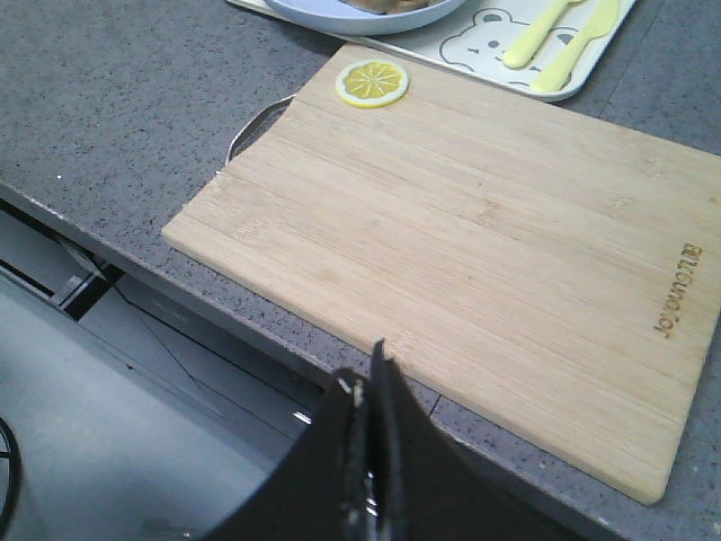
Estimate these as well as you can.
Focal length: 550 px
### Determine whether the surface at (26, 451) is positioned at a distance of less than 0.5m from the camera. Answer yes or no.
no

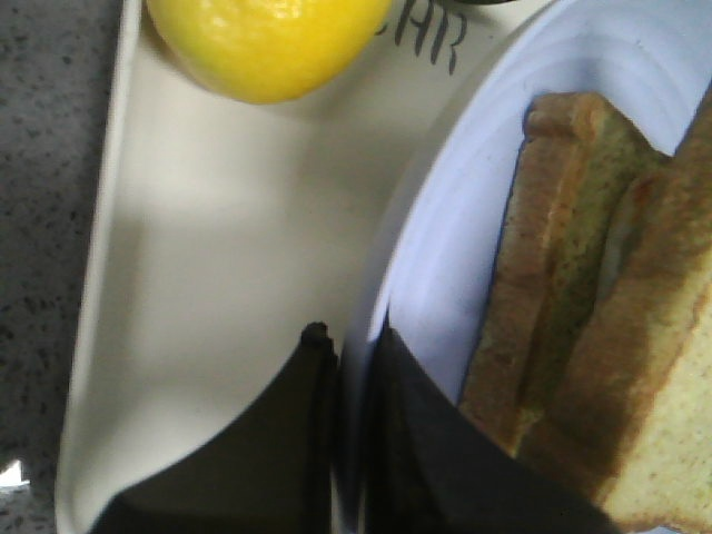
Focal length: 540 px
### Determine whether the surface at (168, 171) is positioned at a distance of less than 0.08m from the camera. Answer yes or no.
no

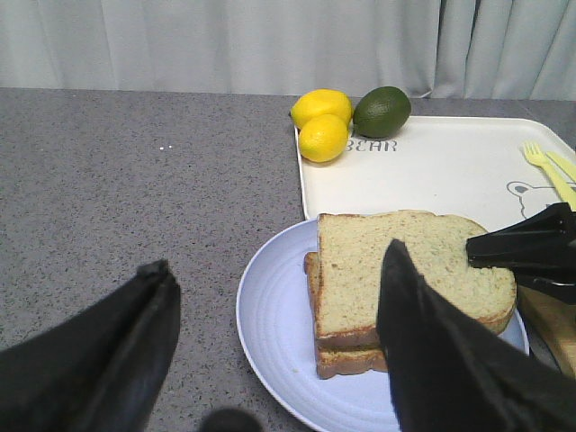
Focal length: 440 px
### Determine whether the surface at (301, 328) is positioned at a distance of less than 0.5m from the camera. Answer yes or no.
yes

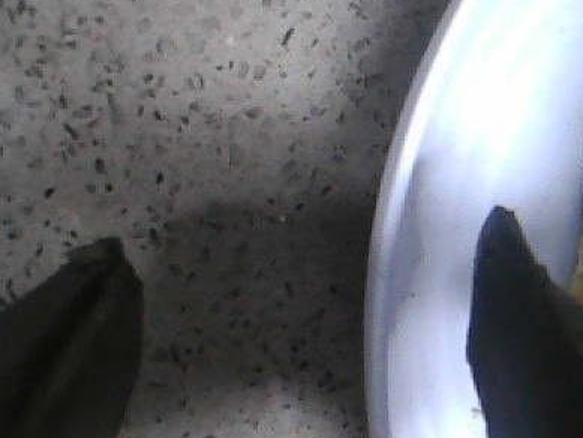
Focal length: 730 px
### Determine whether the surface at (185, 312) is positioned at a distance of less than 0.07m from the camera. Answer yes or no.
no

